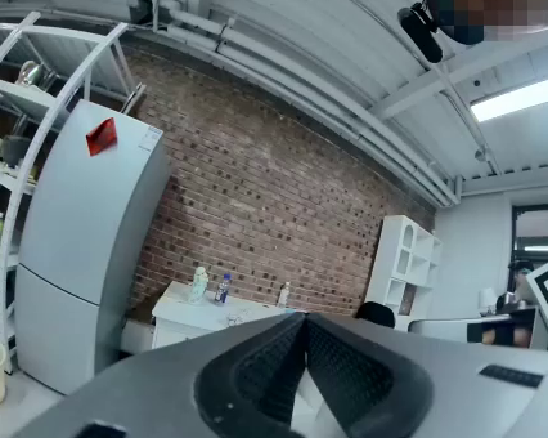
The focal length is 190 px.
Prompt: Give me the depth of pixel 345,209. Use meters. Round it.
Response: 1.88

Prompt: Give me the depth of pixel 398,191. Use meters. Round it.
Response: 2.20

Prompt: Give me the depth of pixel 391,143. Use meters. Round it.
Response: 1.76

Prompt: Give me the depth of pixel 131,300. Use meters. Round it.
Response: 1.22

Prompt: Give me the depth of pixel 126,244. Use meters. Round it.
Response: 0.91

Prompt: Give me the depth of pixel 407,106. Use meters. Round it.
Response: 1.37

